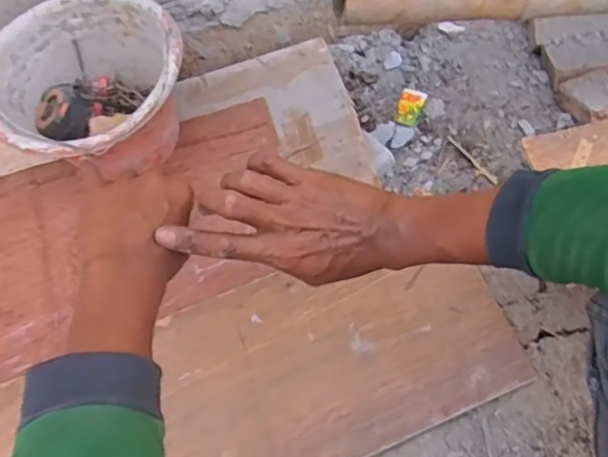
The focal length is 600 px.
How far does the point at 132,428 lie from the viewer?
0.341 metres

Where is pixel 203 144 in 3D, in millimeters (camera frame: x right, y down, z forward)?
(-145, -123, 898)

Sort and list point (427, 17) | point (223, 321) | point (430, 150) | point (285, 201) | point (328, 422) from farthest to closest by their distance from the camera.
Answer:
point (430, 150) > point (223, 321) > point (328, 422) > point (427, 17) > point (285, 201)

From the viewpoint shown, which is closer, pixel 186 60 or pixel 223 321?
pixel 223 321

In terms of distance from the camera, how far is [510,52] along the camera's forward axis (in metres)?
0.951

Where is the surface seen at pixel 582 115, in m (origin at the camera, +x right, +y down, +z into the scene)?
(0.393, -0.160, 0.811)

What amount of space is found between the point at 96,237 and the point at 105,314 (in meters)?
0.085

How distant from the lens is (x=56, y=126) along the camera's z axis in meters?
0.810

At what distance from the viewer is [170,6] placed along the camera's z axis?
0.904m

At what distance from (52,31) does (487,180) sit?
0.624 meters

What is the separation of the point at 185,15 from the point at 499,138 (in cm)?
49.8

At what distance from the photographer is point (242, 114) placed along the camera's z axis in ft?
3.007

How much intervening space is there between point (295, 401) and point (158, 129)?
39.5 centimetres

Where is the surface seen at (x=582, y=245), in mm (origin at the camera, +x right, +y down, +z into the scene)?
(166, 10, 344)

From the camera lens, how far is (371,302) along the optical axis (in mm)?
755

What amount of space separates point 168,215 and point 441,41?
26.33 inches

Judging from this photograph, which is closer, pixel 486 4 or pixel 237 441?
pixel 486 4

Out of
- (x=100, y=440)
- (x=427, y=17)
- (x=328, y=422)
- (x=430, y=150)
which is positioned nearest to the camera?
(x=100, y=440)

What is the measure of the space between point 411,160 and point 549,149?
0.776ft

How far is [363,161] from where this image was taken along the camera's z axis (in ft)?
2.770

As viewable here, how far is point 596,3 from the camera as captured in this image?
647 millimetres

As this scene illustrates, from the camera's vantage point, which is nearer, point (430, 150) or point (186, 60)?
point (430, 150)

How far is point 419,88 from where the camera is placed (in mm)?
938
